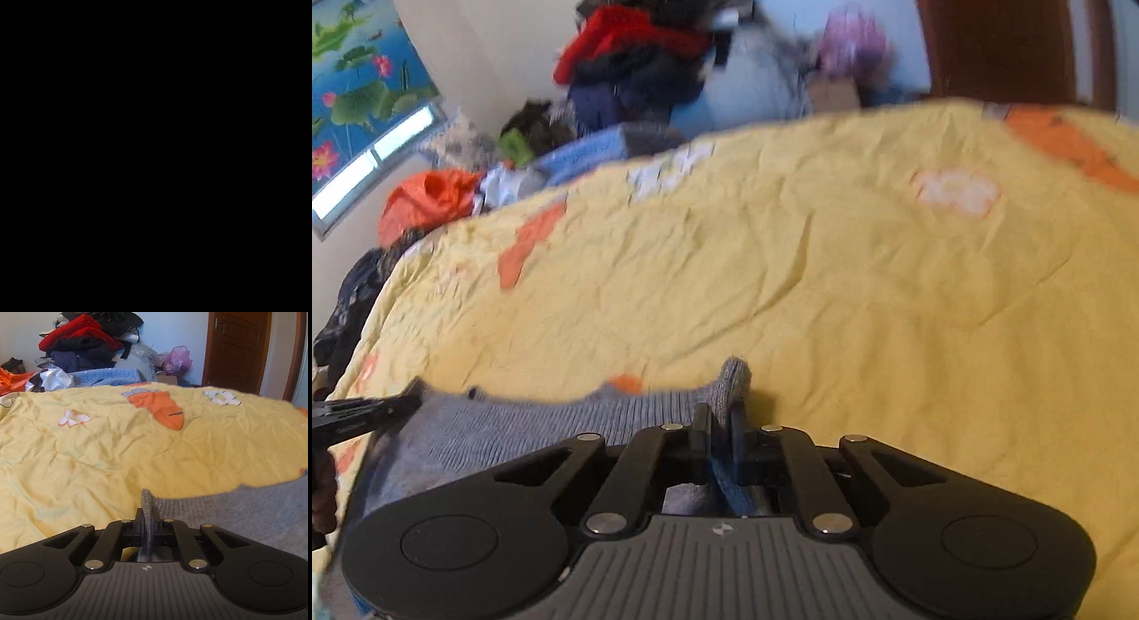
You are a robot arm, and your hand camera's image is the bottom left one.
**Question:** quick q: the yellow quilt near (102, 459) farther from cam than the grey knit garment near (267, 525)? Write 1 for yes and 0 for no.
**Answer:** 1

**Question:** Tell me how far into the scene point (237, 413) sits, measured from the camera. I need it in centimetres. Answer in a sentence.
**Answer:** Along the camera's viewing axis, point (237, 413) is 33.2cm out.

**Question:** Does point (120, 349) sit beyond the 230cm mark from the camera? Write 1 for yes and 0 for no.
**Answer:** 0

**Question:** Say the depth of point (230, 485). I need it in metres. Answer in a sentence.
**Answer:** Seen from the camera, point (230, 485) lies at a depth of 0.203m.

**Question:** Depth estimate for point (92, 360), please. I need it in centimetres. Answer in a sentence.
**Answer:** The z-distance from the camera to point (92, 360) is 109.2cm.

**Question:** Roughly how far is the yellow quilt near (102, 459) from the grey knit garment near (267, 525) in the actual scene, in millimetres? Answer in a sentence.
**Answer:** In the real scene, the yellow quilt near (102, 459) and the grey knit garment near (267, 525) are separated by 204mm, point to point.

